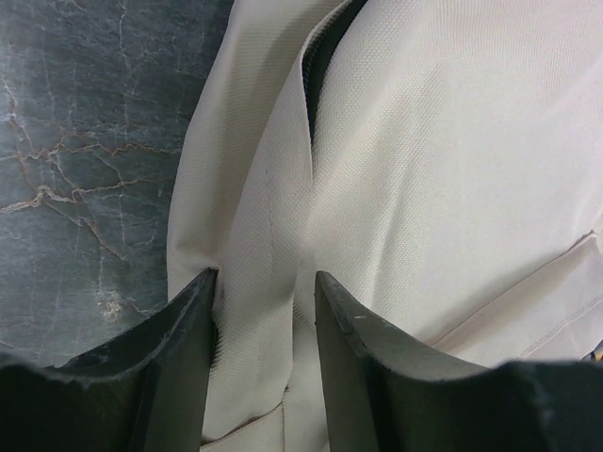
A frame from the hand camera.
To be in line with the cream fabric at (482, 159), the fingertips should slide 9.6 centimetres right.
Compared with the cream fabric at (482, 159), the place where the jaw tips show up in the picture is lower.
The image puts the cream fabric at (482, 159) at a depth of 18.0 centimetres.
